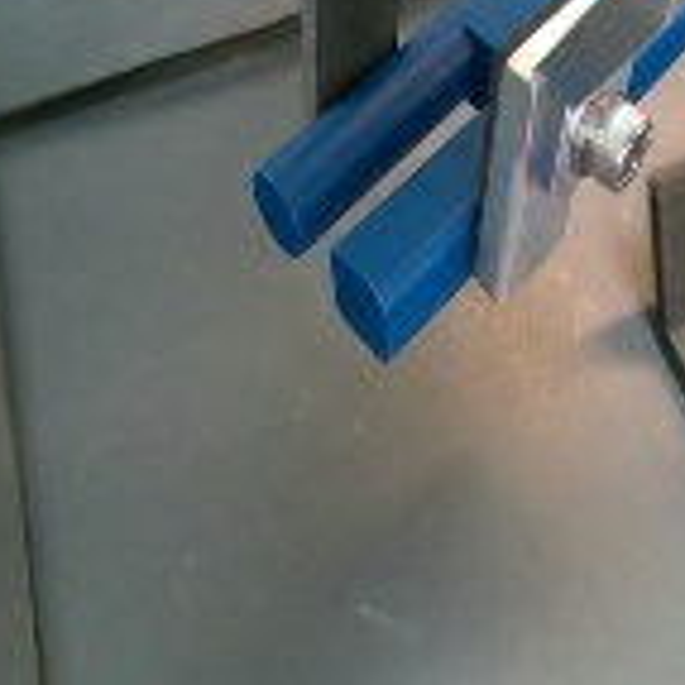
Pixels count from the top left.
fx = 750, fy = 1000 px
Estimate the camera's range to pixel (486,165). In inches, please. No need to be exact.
The depth is 5 inches.
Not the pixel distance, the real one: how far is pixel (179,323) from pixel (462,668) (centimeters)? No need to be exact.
Approximately 12 centimeters.
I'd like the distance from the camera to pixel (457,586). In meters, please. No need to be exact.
Approximately 0.22 meters.
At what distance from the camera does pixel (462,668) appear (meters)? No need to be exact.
That's 0.21 meters.
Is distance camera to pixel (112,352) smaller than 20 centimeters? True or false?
false
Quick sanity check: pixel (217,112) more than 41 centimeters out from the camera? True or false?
false
